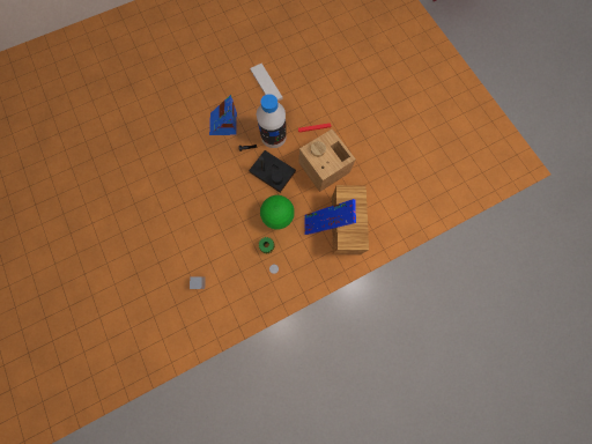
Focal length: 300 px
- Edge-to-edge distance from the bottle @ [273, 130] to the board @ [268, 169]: 0.014 metres
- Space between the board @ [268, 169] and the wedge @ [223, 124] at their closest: 0.076 metres
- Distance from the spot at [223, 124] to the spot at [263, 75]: 0.166 metres
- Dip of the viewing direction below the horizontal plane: 77°
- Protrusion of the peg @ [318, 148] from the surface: 0.008 metres
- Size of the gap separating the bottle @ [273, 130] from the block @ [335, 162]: 0.055 metres
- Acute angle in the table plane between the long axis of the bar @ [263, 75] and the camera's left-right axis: 61°
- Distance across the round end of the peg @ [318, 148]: 0.029 metres
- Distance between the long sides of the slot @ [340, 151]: 0.020 metres
